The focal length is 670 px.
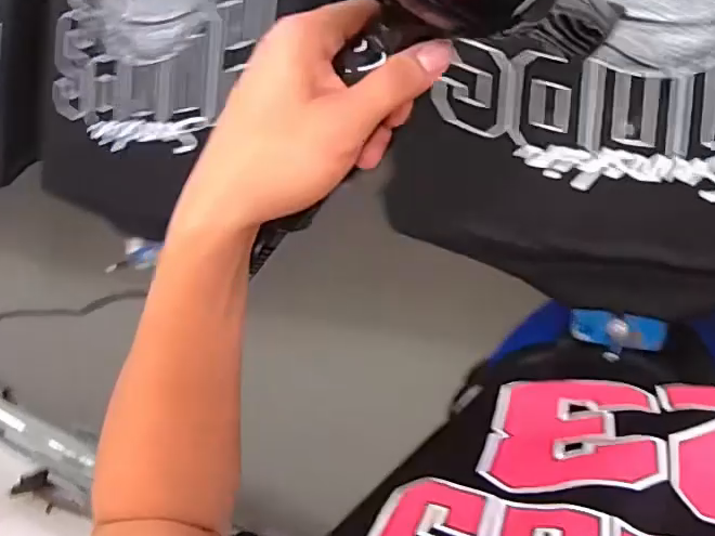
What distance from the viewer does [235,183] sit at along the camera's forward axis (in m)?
0.28

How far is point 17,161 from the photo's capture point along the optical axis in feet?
2.77

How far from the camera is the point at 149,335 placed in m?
0.32

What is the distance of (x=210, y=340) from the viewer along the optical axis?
32.8cm

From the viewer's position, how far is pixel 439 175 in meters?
0.55

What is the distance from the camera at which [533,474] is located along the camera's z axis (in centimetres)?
30.5

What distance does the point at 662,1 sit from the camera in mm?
439

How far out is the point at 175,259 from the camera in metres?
0.31

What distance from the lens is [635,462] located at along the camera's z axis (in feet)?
0.98
